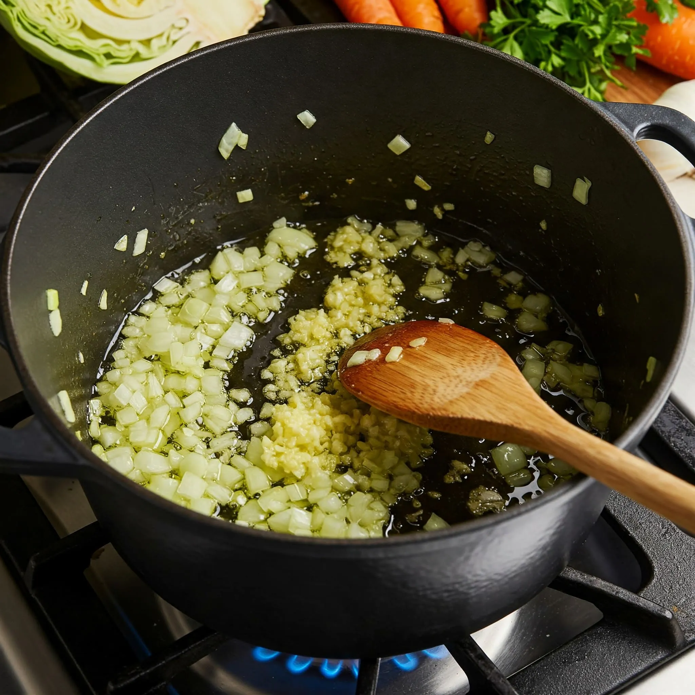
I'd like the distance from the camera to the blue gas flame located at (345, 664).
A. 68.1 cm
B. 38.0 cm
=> B.
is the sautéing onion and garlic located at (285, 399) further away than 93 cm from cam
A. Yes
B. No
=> B.
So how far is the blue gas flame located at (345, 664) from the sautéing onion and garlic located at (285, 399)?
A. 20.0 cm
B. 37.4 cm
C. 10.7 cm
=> C.
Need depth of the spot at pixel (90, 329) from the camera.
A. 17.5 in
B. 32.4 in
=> A.
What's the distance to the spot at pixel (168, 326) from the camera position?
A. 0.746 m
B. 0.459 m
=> B.
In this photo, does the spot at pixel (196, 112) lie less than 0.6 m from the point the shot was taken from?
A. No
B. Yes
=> B.
